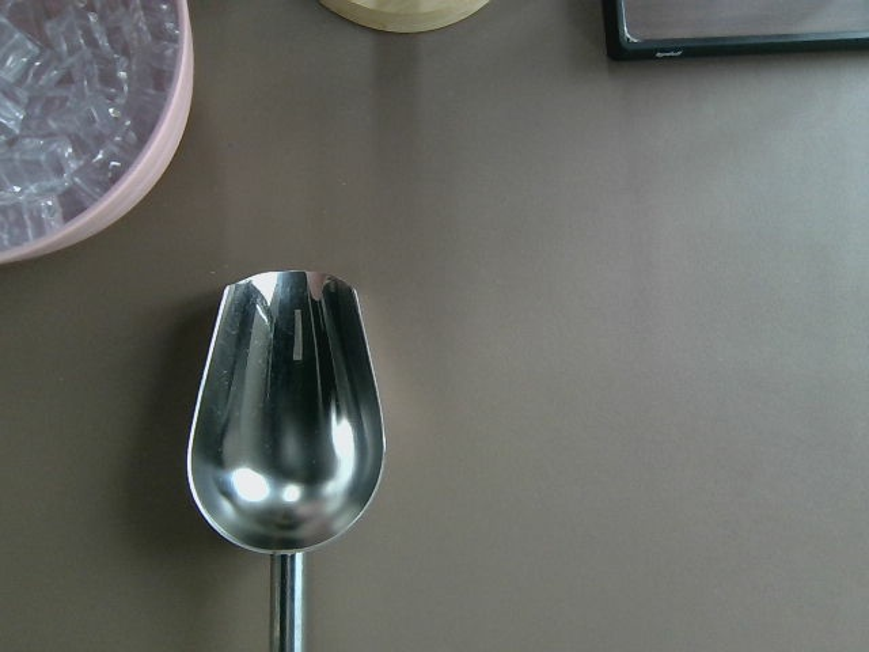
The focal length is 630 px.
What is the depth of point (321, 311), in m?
0.347
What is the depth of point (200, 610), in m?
0.350
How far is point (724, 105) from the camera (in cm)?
38.8
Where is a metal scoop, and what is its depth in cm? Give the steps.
Position in the image: (285, 454)
Edges: (190, 441), (378, 479)
Size in pixels = √((378 - 190)² + (479 - 441)²) = 192 px
Real size ≈ 9.7 cm
Distance from the camera = focal length · real size / size in pixels = 630 · 9.7 / 192 = 31.8 cm
